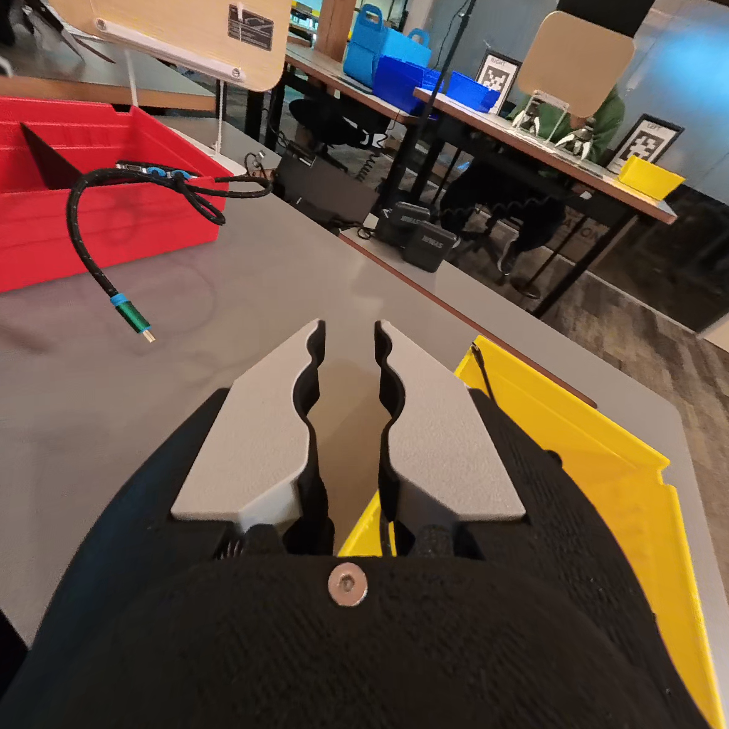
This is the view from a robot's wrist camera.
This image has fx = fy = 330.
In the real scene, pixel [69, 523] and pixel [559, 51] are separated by 1.87 m, point to point.
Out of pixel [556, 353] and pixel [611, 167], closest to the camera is pixel [556, 353].
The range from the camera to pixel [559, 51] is 1.23 m.
